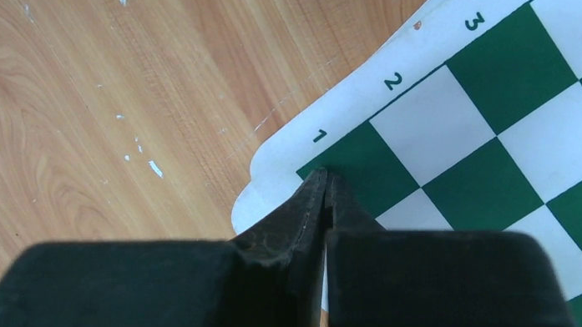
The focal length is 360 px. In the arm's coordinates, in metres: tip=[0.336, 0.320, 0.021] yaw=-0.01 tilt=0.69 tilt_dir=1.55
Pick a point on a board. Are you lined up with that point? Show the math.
Board: pixel (510, 124)
Going straight down, the gripper lands at: (327, 176)
Error right in the image: about 0.075 m
Error up in the image: about 0.022 m
Image right, in the arm's axes = (cos(yaw), sin(yaw)) = (cos(-0.01), sin(-0.01)) = (1.000, -0.010)
Image up, in the arm's axes = (-sin(yaw), cos(yaw)) = (0.010, 1.000)
Move = error right * image right + error up * image up = 0.075 * (1.000, -0.010) + 0.022 * (0.010, 1.000) = (0.075, 0.021) m
Goal = tip + move = (0.336, 0.320) + (0.075, 0.021) = (0.411, 0.341) m
Length of the move = sqrt(0.075^2 + 0.021^2) = 0.078 m
Lined up (within 0.02 m)? 0.078 >= 0.02, so no
